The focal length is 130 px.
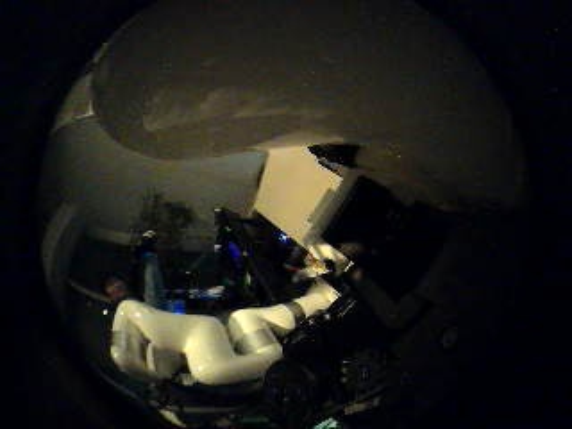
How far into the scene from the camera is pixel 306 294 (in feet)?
1.478

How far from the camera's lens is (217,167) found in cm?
145.1

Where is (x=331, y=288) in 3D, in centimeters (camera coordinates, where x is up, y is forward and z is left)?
(-26.2, 40.8, -15.2)

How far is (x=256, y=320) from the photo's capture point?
0.844 feet

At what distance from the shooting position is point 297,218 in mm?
570

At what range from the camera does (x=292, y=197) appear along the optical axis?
623 millimetres

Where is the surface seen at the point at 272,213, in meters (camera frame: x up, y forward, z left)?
(-0.011, 0.743, 0.076)

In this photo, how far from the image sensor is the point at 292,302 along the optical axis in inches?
14.06

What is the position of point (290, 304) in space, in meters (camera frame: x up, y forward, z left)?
(-0.270, 0.344, -0.011)

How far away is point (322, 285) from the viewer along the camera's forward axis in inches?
17.17

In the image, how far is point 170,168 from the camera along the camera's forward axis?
3.854ft

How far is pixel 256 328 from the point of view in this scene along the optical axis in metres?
0.236
